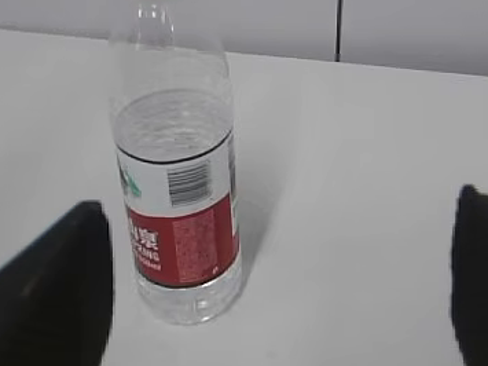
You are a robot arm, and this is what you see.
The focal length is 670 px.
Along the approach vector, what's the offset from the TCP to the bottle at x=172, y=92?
The bottle at x=172, y=92 is 0.193 m ahead.

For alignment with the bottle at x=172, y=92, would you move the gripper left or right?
That's left.

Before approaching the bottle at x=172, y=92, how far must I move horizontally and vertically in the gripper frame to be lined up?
Move 0.048 m left and 0.058 m down.

